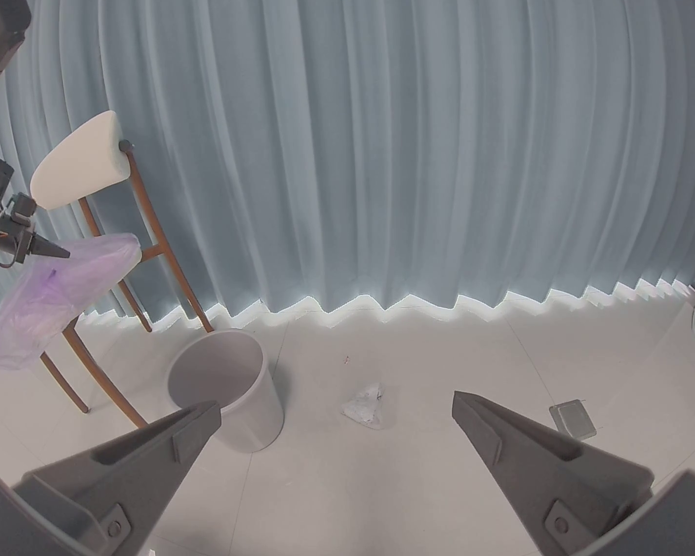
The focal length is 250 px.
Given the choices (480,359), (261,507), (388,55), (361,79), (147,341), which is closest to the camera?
(261,507)

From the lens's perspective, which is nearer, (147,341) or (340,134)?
(340,134)

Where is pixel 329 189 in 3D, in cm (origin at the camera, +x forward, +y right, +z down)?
(69.2, -5.0, -24.8)

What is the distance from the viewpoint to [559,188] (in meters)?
0.627

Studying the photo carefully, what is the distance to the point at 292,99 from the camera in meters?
0.549

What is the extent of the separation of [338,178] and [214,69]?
44.1 centimetres

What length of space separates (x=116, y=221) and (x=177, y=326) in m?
0.484

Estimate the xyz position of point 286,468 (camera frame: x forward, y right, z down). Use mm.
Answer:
(481, -137, 434)

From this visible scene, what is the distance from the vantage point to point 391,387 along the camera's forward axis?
0.656 m

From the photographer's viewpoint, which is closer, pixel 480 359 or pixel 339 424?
pixel 339 424

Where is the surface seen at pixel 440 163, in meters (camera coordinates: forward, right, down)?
(0.640, 0.257, -0.313)

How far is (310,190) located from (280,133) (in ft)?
0.649

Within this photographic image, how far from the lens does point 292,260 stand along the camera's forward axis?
861 millimetres

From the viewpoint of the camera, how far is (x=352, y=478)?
459 millimetres

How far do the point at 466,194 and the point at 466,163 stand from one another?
0.085m

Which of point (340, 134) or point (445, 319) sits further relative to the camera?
point (445, 319)

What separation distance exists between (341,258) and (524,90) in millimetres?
736

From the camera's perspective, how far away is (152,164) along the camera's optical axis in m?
0.635

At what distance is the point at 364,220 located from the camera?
792 mm

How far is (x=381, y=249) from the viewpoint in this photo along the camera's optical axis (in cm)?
79.3

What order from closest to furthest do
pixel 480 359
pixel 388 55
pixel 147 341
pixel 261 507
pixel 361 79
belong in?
pixel 261 507 → pixel 388 55 → pixel 361 79 → pixel 480 359 → pixel 147 341

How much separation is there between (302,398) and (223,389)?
21.5cm

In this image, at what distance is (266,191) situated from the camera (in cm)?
69.6
